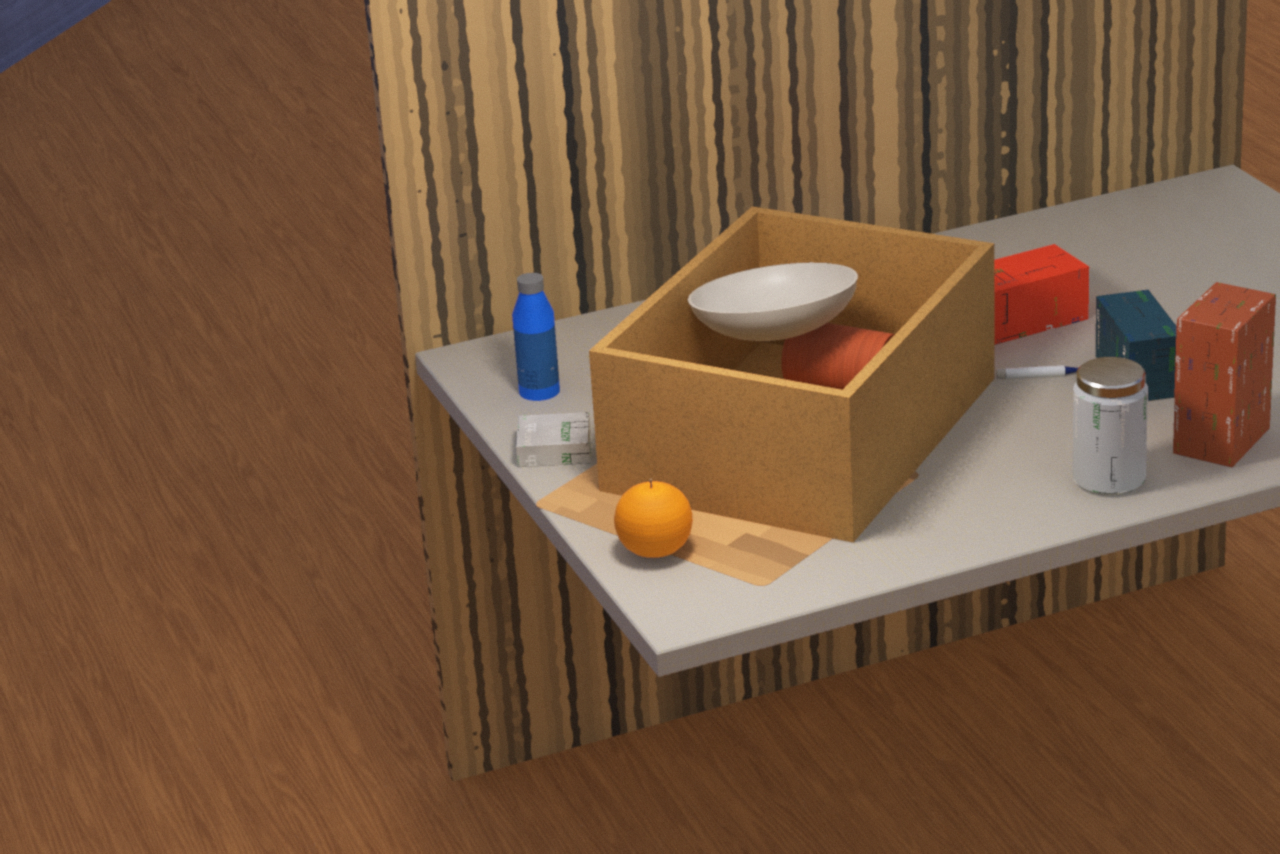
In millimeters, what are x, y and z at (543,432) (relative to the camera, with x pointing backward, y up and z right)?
(-3232, -6, -107)

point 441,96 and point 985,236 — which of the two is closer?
point 441,96

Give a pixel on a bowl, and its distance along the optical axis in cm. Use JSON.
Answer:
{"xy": [771, 290], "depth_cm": 328.8}

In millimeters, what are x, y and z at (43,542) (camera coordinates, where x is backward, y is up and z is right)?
(-4395, -174, -898)

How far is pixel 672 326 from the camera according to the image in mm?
3224

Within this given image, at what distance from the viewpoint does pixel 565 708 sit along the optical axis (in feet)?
12.45

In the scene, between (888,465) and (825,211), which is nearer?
(888,465)

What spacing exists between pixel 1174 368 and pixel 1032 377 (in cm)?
16.9

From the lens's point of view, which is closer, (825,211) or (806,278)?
(806,278)

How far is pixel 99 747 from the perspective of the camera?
389.3 cm

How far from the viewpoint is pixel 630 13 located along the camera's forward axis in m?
3.41

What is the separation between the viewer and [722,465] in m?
3.07

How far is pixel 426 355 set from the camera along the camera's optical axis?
348.1 cm

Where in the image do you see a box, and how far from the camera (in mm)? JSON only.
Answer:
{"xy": [1223, 374], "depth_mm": 3081}

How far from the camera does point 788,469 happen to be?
3.03 meters

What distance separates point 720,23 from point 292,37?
297.5cm

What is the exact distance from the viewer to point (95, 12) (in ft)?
21.36

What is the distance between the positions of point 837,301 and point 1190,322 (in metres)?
0.38

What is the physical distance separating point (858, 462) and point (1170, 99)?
3.263 ft
